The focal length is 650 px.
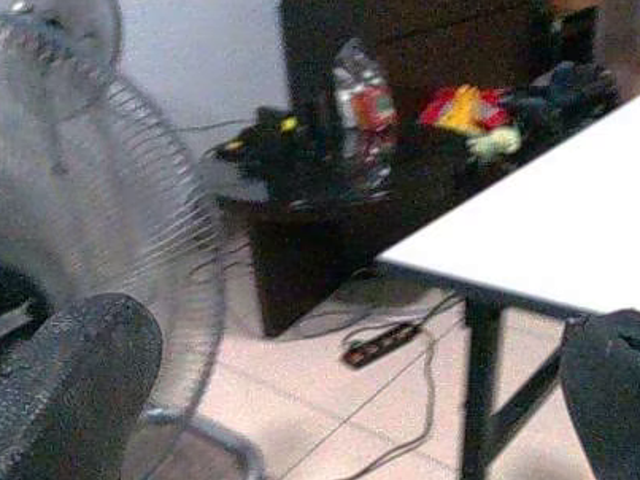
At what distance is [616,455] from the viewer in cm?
8.3

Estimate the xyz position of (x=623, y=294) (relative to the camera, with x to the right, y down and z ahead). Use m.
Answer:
(0.210, 0.038, 0.450)

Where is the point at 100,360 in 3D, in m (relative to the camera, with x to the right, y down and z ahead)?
(-0.027, 0.015, 0.078)

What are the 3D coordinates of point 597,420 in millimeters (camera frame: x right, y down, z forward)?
(39, 25, 89)

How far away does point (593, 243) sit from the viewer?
528 mm

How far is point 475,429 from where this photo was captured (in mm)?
565

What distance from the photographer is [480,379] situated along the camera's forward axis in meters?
0.544

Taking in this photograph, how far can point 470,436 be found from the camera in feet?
1.866

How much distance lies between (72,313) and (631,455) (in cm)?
7.6

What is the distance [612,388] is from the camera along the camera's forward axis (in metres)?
0.084

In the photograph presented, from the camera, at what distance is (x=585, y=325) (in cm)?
9.0

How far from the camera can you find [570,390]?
0.320ft

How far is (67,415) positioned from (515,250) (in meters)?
0.500

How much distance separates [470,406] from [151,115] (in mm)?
356

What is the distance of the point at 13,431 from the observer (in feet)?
0.206
